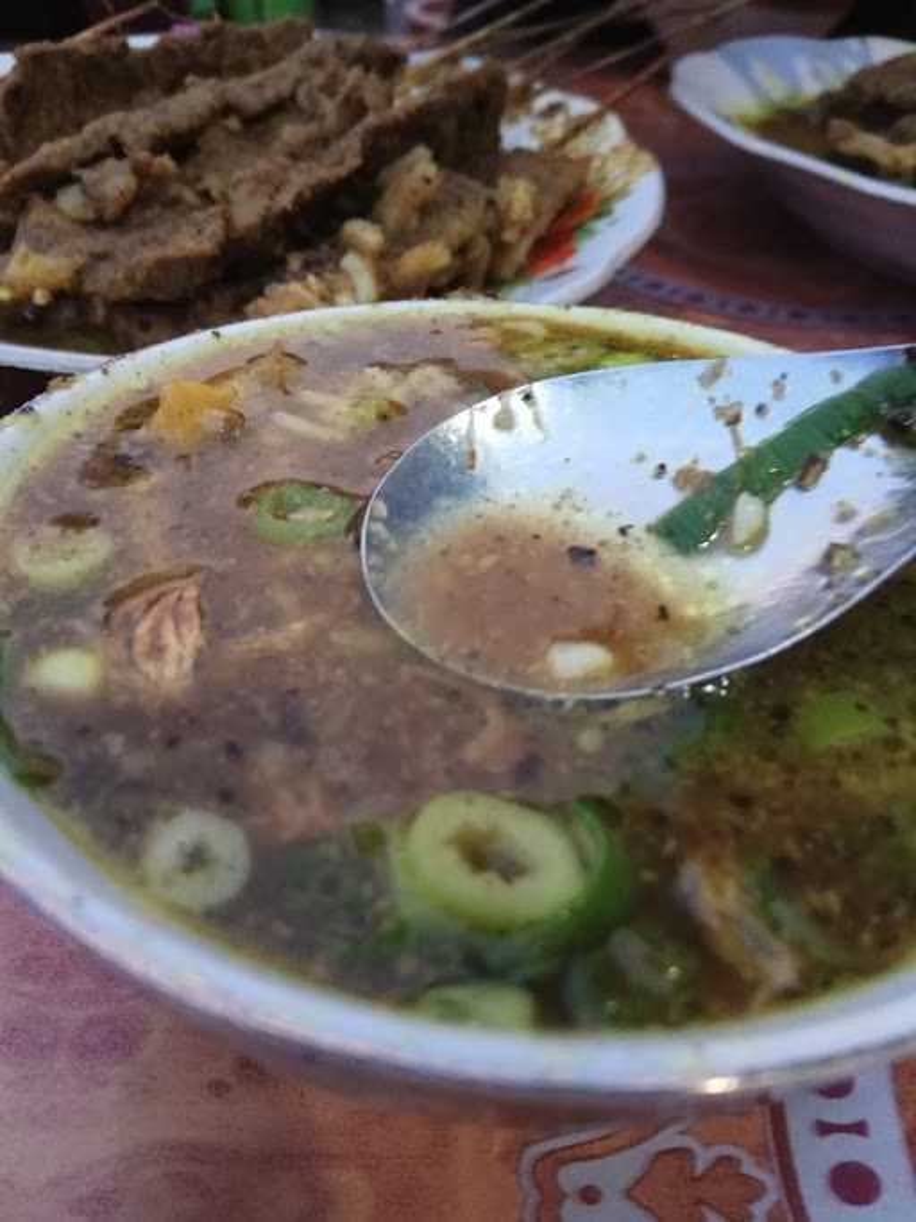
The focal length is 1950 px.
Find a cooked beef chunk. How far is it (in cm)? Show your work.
Position in the image: (532, 201)
Edge pixels: (496, 276), (555, 152)
Size in the image = √((555 − 496)² + (276 − 152)²) = 137 px
Actual size ≈ 2.8 cm
Distance from the camera = focal length × actual size / size in the image = 1950 × 2.8 / 137 = 39.9 cm
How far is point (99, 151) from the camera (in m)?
0.379
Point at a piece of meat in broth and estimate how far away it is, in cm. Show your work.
Position in the image: (160, 630)
Edge pixels: (158, 691), (160, 577)
Size in the image = √((160 − 158)² + (691 − 577)²) = 114 px
Actual size ≈ 1.3 cm
Distance from the camera = focal length × actual size / size in the image = 1950 × 1.3 / 114 = 22.2 cm
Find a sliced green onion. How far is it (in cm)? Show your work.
Position in the image: (510, 879)
Edge pixels: (390, 863), (630, 895)
Size in the image = √((630 − 390)² + (895 − 863)²) = 242 px
Actual size ≈ 2.4 cm
Distance from the camera = focal length × actual size / size in the image = 1950 × 2.4 / 242 = 19.3 cm
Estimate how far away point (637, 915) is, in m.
0.193
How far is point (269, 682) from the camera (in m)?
0.214
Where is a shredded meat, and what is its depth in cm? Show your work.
Position in the image: (737, 929)
Edge pixels: (687, 861), (786, 992)
Size in the image = √((786 − 687)² + (992 − 861)²) = 164 px
Actual size ≈ 1.6 cm
Distance from the camera = focal length × actual size / size in the image = 1950 × 1.6 / 164 = 19.0 cm
